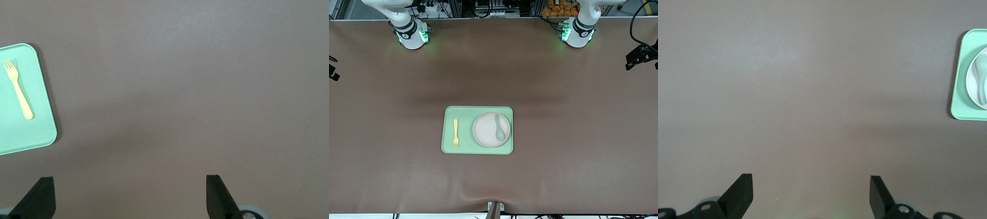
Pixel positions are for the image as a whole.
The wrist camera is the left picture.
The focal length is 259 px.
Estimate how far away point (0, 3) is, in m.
0.628
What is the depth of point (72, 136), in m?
0.660
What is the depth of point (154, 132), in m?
0.649
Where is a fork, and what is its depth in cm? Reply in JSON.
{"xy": [20, 94], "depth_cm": 64.8}
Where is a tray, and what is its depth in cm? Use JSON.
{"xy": [33, 124], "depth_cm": 65.7}
